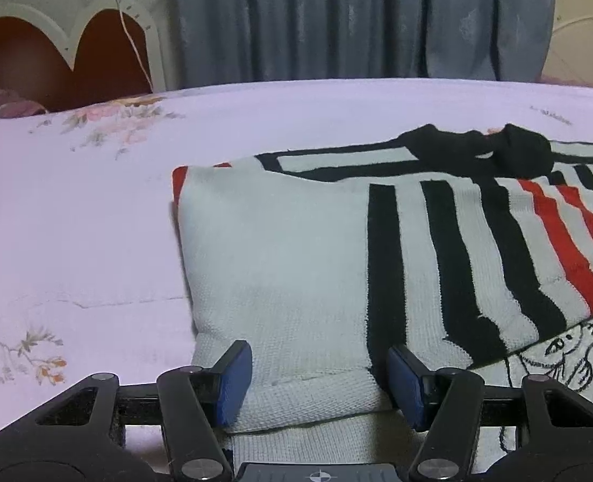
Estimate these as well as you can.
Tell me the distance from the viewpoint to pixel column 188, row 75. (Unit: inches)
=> about 55.0 inches
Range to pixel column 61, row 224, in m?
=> about 0.261 meters
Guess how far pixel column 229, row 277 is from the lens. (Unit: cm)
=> about 19.6 centimeters
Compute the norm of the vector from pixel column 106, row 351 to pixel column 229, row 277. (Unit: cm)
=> about 7.1 centimeters
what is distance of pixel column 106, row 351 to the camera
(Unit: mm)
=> about 169 millimeters
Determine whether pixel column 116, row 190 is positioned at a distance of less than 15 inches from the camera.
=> yes
